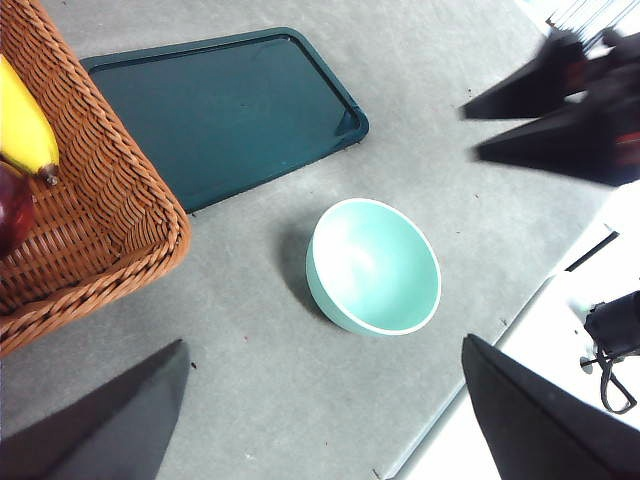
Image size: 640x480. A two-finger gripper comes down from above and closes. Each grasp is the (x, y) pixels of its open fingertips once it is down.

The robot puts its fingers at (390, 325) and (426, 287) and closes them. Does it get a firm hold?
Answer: No

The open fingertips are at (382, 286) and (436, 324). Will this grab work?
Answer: Yes

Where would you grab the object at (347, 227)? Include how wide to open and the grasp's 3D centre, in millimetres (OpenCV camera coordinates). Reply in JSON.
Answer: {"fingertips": [[379, 291], [416, 340]], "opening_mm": 51, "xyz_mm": [61, 65, 393]}

